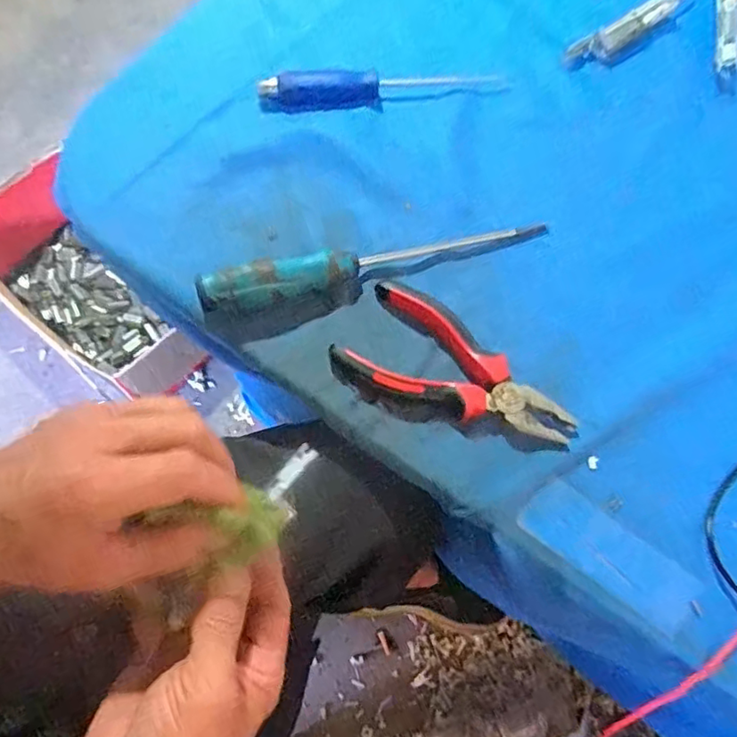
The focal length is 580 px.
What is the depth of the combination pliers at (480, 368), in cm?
37.7
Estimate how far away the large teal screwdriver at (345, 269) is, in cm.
39.0
